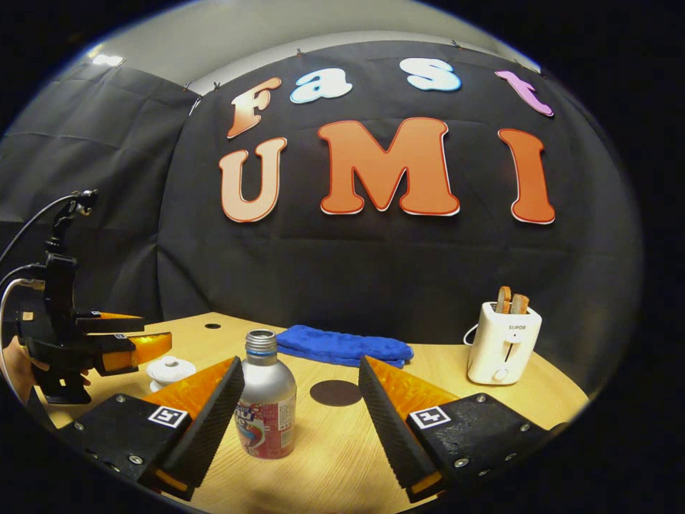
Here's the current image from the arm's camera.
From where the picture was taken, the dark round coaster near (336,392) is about 35.6 centimetres away.
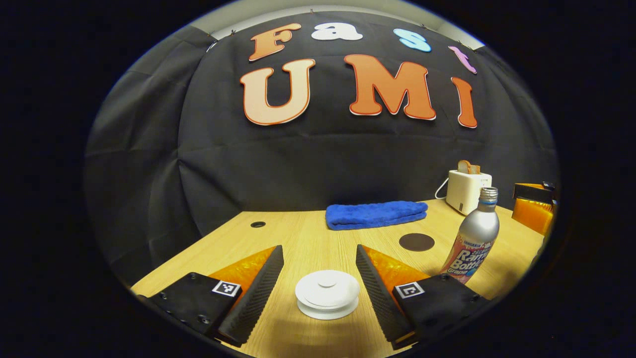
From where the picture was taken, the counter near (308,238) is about 43.6 centimetres away.
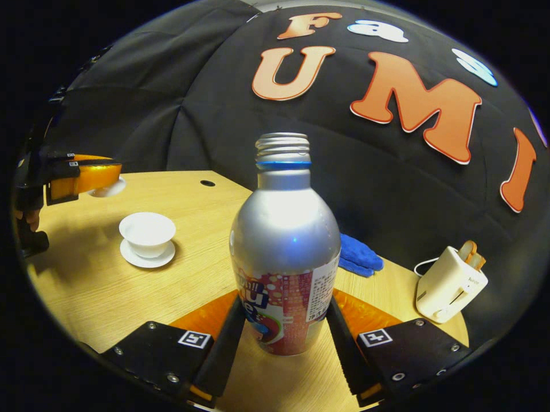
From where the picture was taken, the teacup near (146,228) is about 24.8 centimetres away.
